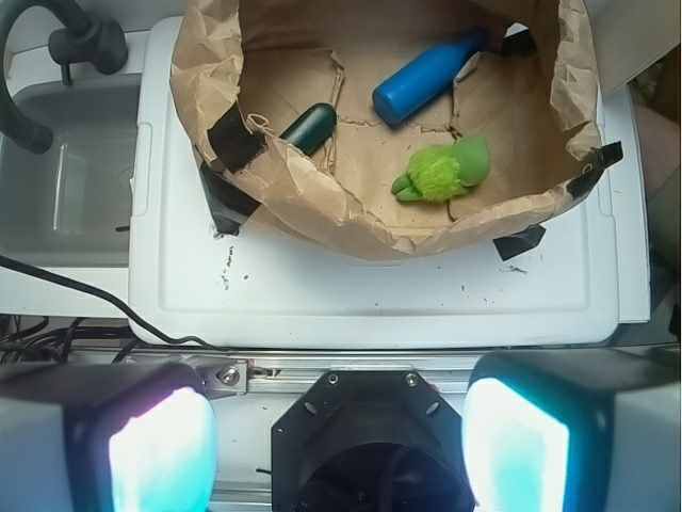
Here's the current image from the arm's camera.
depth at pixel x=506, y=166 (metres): 0.293
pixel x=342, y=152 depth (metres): 0.296
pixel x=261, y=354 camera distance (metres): 0.284
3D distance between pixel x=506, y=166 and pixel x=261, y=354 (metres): 0.258
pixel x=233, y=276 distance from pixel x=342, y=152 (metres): 0.139
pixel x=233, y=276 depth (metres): 0.290
